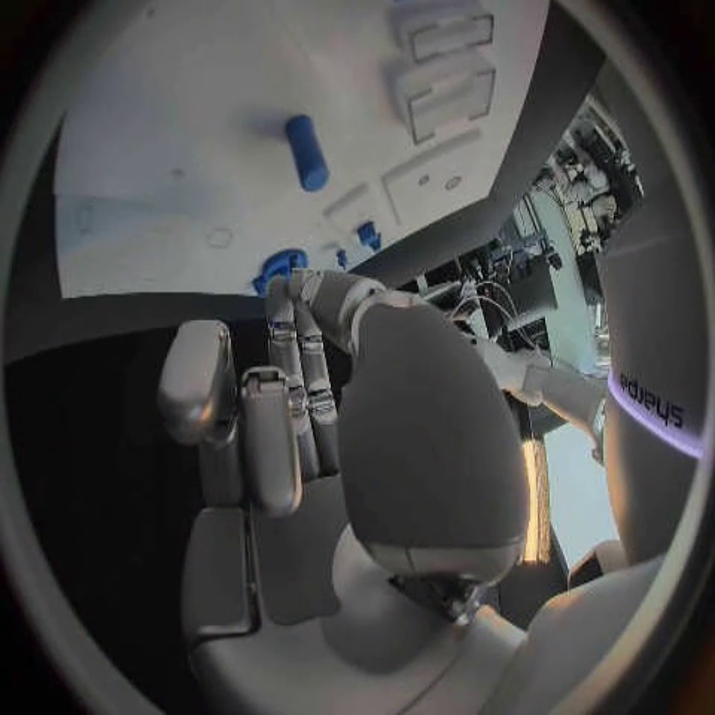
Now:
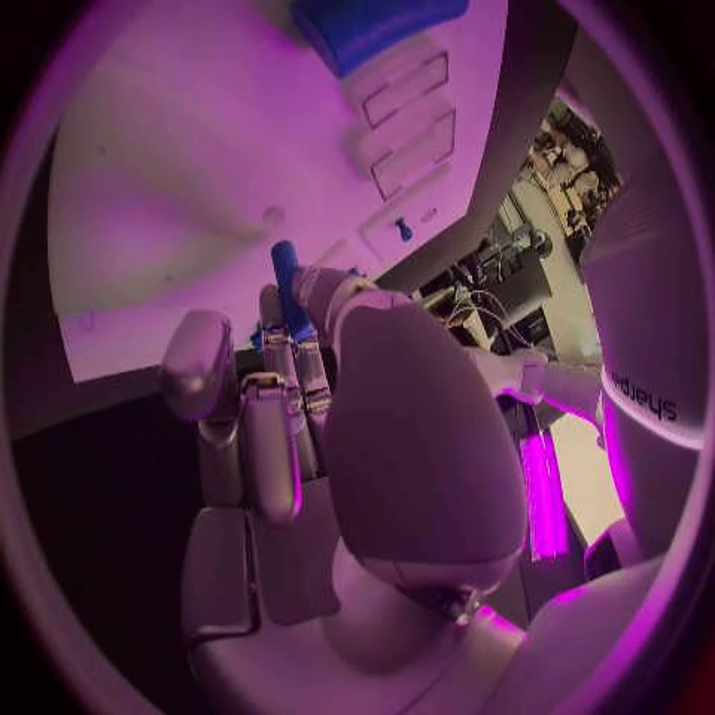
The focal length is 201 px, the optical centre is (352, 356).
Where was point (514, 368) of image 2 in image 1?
[519, 366]
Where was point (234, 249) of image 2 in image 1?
[253, 161]
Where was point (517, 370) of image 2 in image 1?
[522, 369]
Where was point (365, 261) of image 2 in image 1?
[384, 218]
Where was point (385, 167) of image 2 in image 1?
[421, 109]
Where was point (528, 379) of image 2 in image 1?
[530, 380]
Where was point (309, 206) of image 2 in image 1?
[338, 132]
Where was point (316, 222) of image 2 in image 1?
[342, 154]
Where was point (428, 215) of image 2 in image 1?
[452, 183]
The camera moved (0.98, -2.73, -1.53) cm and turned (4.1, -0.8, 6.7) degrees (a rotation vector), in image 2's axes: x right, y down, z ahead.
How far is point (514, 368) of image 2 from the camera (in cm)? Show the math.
Same point in image 1: (519, 366)
Lens distortion: too large to triangulate
Depth by eye ~ 39.9 cm
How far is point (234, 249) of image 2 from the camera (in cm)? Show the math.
Same point in image 1: (253, 161)
Lens distortion: too large to triangulate
Depth by eye ~ 12.7 cm
